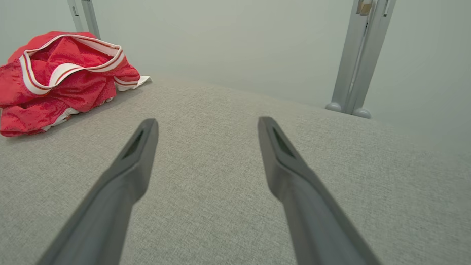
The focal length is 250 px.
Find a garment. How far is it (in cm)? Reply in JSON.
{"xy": [64, 72], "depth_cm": 36.0}
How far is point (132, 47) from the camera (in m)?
1.012
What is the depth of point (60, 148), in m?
0.334
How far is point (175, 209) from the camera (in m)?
0.237
